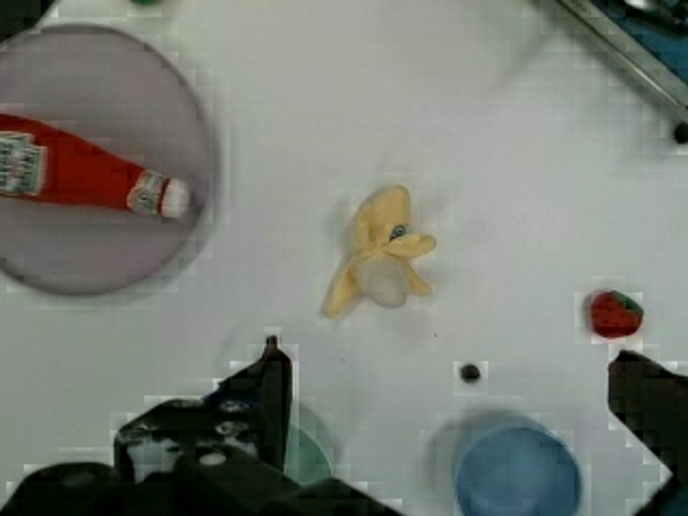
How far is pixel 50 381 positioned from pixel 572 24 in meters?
0.562

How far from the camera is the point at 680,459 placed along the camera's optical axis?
0.460ft

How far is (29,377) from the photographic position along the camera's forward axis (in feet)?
1.887

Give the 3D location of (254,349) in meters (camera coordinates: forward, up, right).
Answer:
(0.588, -0.082, -0.080)

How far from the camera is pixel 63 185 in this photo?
1.710 feet

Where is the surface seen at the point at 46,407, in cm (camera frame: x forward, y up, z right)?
(57.5, -13.1, -26.2)

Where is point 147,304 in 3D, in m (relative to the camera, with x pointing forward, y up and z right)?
(0.585, -0.041, -0.176)

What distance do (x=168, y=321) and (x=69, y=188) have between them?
0.469 feet

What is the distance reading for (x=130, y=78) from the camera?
0.569 meters

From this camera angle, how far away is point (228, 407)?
121mm

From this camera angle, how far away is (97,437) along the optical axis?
1.900ft

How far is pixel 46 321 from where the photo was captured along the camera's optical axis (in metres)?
0.576

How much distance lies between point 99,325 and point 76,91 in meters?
0.206

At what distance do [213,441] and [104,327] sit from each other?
517 mm

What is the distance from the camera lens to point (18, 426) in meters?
0.573

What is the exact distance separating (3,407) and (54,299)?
10.4 cm

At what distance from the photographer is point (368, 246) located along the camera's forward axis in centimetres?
58.0

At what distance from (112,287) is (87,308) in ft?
0.107
